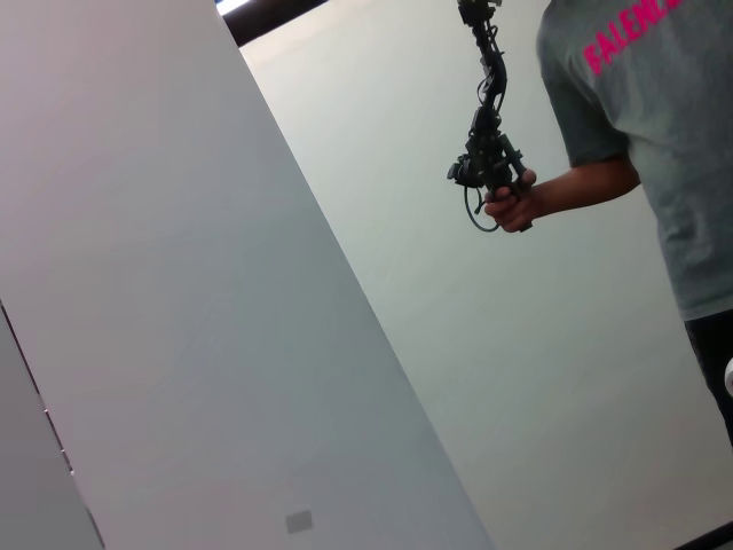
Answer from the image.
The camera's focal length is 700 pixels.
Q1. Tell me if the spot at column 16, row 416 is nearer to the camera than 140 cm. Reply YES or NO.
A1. YES.

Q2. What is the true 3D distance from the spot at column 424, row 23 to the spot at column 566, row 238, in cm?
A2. 108.8 cm.

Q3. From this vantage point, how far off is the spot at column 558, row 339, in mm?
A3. 2714 mm.

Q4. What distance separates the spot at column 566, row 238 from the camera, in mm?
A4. 2780 mm.

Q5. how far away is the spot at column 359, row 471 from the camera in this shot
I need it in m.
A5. 0.876 m.

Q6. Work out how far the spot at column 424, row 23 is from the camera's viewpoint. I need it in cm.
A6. 296.8 cm.

